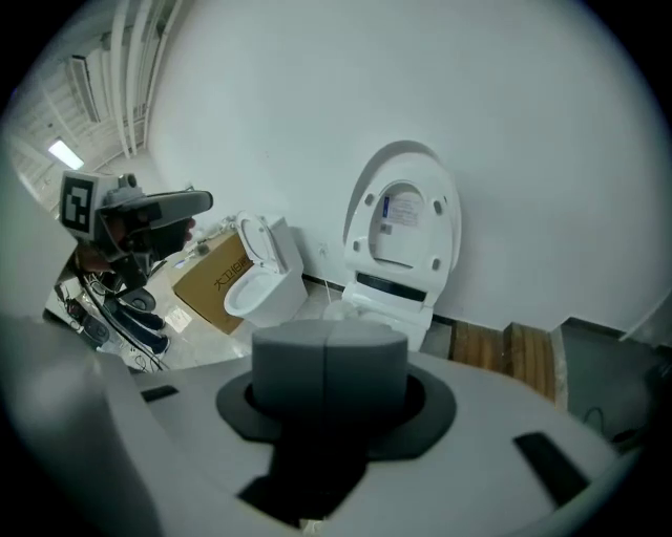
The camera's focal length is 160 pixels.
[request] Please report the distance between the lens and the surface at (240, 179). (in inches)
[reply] It's 36.5in away.
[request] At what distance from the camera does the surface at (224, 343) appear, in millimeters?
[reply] 1057mm.
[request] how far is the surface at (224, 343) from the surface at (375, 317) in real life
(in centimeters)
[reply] It's about 121.1cm.
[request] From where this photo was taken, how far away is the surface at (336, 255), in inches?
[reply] 39.0in from the camera.
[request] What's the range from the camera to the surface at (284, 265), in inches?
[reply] It's 37.9in away.
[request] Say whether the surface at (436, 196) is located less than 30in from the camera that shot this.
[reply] yep
